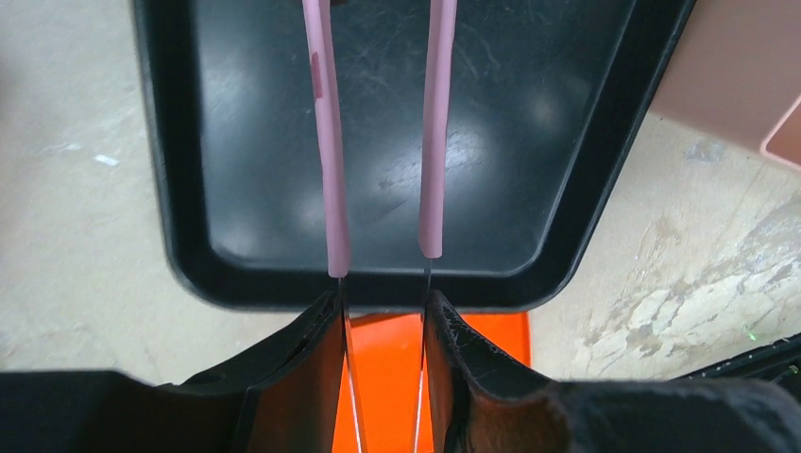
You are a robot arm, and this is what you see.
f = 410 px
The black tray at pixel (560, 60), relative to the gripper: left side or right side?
right
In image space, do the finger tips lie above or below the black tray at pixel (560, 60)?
below
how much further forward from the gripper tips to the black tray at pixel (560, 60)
0.130 meters
